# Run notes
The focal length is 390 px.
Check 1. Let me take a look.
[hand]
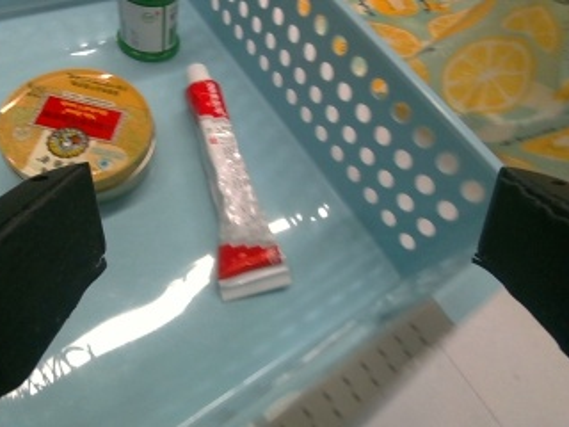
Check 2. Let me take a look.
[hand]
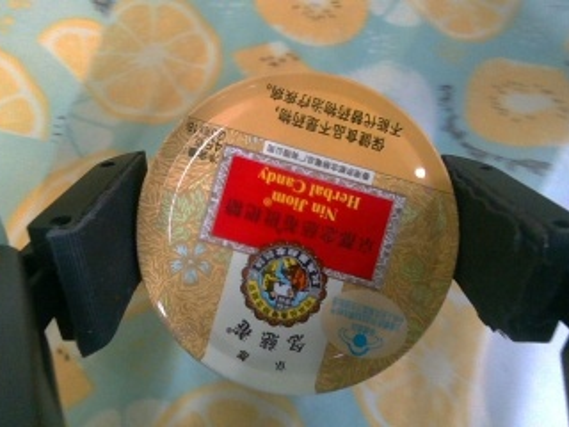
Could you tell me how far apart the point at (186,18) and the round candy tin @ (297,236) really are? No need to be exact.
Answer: 4 inches.
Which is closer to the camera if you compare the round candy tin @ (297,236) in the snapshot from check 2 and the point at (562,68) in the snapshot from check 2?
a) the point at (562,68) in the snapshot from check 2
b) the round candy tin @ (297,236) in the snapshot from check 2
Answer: b)
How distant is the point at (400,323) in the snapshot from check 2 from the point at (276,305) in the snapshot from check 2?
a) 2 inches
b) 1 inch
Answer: b)
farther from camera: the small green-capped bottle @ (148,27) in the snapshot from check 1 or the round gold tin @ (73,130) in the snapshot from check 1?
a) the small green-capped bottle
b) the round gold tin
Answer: a)
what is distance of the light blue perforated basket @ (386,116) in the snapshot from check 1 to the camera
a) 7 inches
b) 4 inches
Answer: a)
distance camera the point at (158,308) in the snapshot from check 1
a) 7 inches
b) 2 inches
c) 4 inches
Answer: a)
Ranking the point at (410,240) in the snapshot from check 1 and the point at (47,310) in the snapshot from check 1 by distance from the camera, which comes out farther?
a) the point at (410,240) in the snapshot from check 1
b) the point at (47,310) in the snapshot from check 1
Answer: a)
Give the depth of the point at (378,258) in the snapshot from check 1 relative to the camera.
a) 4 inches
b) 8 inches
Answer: b)
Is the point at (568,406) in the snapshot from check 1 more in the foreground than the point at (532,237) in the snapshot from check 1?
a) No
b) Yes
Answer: a)
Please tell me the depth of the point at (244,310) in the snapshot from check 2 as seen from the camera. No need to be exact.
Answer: 3 inches.
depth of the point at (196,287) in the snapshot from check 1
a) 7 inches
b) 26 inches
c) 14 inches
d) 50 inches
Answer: a)
